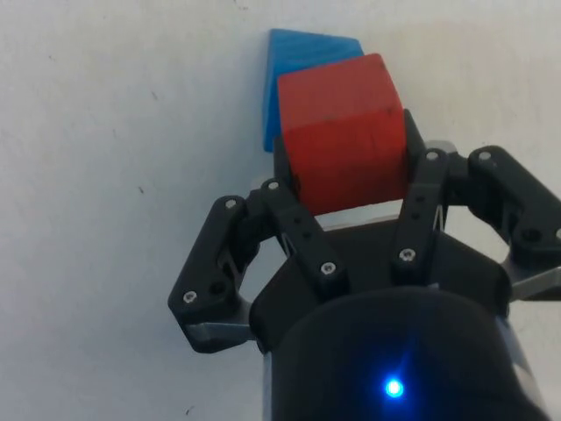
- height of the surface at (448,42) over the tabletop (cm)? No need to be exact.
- 0cm
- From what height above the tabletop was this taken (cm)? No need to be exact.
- 30cm
